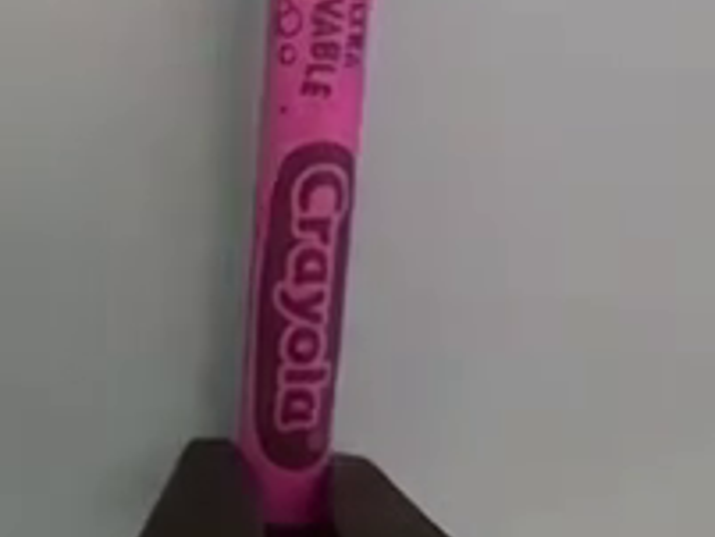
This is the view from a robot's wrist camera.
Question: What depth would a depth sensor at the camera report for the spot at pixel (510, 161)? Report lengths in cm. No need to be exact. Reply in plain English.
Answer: The camera's distance to the spot at pixel (510, 161) comes out to 13 centimetres.

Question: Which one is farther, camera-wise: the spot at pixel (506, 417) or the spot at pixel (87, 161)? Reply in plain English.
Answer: Ranking the spot at pixel (506, 417) and the spot at pixel (87, 161) by depth, the farther comes out as the spot at pixel (506, 417).

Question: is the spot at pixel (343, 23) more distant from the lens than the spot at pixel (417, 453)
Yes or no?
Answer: No.

